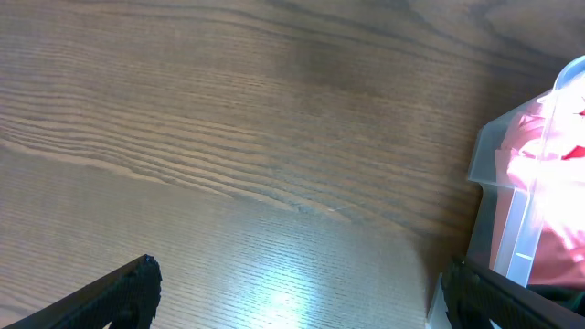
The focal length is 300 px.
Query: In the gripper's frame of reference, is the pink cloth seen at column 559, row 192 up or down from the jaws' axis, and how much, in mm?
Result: Go 41 mm down.
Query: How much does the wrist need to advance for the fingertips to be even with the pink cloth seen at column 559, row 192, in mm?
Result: Around 115 mm forward.
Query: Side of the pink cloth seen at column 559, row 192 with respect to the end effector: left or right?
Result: right
